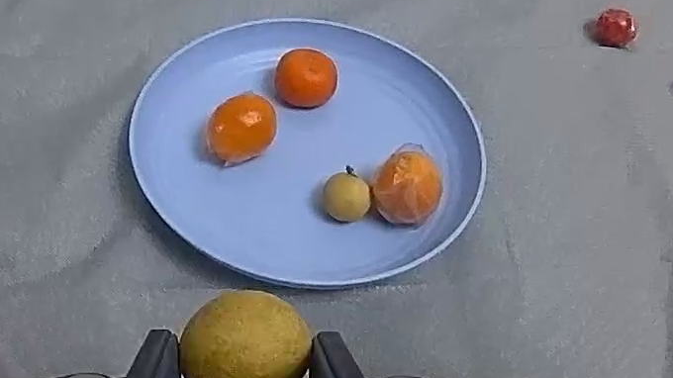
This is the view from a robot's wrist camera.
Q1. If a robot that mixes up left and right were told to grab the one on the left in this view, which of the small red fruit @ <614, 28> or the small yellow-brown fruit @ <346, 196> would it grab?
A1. the small red fruit

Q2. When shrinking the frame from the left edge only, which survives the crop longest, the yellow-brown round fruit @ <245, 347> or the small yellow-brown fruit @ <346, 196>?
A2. the small yellow-brown fruit

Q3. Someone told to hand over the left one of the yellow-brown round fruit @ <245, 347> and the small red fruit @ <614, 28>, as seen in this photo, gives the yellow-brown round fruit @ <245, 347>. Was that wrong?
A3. no

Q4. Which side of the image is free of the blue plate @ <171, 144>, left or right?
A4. right

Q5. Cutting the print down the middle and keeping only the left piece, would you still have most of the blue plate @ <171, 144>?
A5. yes

